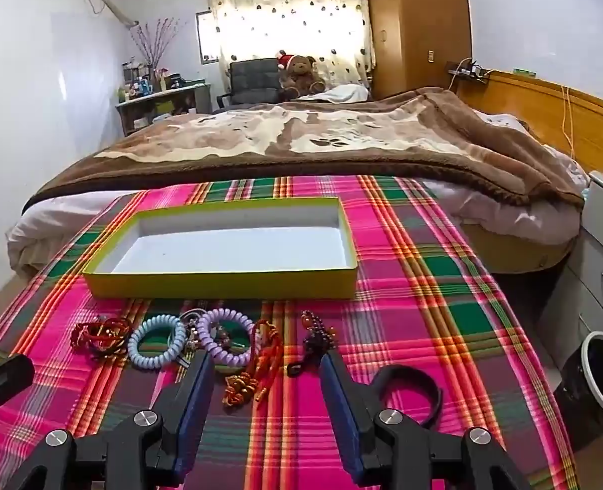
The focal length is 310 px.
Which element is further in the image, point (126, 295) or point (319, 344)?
point (126, 295)

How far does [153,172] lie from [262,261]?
0.50 m

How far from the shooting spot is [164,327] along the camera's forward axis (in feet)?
0.79

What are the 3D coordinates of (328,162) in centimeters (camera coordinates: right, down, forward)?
(6.1, -18.0, 65.6)

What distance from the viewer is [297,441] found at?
16.1 centimetres

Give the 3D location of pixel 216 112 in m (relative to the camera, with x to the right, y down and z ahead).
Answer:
(-0.603, -1.004, 2.096)

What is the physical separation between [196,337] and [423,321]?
0.19 metres

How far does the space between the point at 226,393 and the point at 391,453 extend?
0.495 feet

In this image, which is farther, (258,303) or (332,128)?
(332,128)

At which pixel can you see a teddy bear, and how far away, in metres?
(300, 74), 2.346 metres

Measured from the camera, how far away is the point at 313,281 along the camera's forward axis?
0.857 feet

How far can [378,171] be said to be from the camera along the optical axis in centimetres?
64.3

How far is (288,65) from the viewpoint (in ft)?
7.59

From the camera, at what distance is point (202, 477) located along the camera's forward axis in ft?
0.45

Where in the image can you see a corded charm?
(252, 375)

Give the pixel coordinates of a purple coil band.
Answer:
(225, 340)

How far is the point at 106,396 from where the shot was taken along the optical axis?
0.588 ft

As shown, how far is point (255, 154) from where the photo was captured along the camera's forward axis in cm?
83.4

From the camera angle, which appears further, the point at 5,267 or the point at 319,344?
the point at 5,267

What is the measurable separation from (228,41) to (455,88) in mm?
1895
